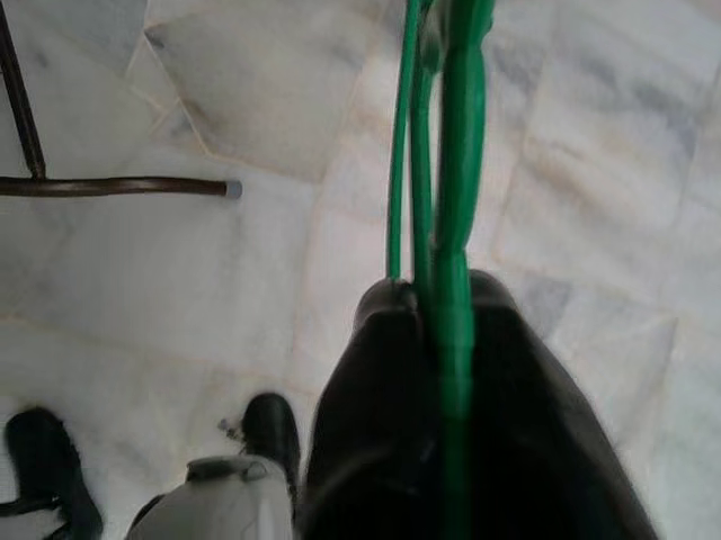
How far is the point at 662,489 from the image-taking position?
2.302 ft

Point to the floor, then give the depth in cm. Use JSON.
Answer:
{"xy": [168, 269], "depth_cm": 61.8}

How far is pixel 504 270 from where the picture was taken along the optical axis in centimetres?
69.0

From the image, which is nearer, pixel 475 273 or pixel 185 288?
pixel 475 273

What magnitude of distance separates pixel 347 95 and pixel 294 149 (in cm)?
11.4

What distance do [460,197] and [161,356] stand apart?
628 millimetres

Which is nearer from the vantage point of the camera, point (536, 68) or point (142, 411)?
point (142, 411)

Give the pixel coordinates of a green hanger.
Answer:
[451, 170]

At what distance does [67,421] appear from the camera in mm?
589

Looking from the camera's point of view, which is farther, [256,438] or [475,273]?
[256,438]

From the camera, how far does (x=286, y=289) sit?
2.090ft

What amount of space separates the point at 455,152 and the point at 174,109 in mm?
671

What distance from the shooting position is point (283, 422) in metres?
0.616

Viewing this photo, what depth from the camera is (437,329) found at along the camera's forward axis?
65 millimetres

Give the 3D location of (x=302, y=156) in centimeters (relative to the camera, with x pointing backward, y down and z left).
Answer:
(-65.4, -16.0, 8.5)

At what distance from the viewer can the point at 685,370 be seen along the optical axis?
0.721 metres

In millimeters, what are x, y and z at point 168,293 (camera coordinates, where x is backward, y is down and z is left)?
(-616, 34, 262)

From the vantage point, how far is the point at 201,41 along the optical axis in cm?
64.7

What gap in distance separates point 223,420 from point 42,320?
270 mm
